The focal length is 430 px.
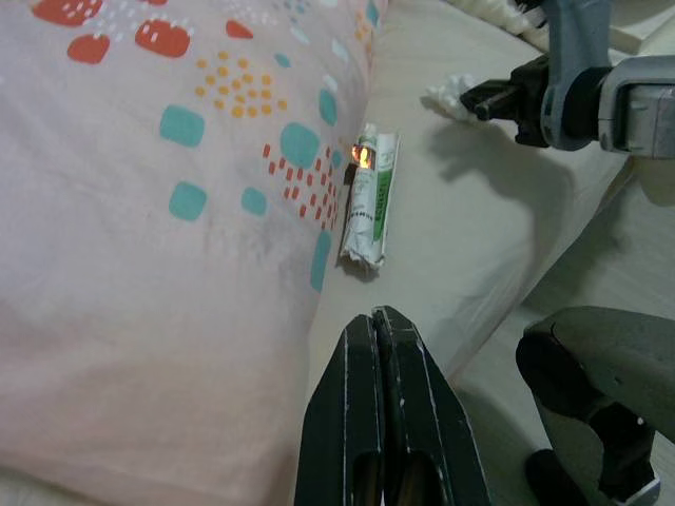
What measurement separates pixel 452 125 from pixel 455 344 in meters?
0.211

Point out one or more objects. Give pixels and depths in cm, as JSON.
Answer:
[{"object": "tissue", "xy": [451, 91], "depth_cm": 42.9}]

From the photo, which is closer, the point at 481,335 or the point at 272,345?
the point at 272,345

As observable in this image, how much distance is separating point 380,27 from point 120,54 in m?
0.270

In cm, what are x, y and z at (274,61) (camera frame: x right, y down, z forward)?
(-4.6, -13.3, 29.6)

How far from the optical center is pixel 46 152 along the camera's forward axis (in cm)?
21.2

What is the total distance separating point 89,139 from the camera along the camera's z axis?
8.71 inches

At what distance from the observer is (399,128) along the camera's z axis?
41.2cm

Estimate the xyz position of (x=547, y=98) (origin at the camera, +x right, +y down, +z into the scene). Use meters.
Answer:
(0.147, -0.111, 0.307)

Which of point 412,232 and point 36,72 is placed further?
point 412,232

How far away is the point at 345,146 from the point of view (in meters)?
0.317

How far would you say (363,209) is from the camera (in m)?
0.330

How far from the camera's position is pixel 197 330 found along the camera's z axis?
0.671 ft

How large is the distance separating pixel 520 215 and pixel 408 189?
3.90 inches

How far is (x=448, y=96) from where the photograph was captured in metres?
0.420

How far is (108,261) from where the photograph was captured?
0.199 m

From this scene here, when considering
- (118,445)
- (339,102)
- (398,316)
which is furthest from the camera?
(339,102)

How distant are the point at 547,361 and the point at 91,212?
0.409 m
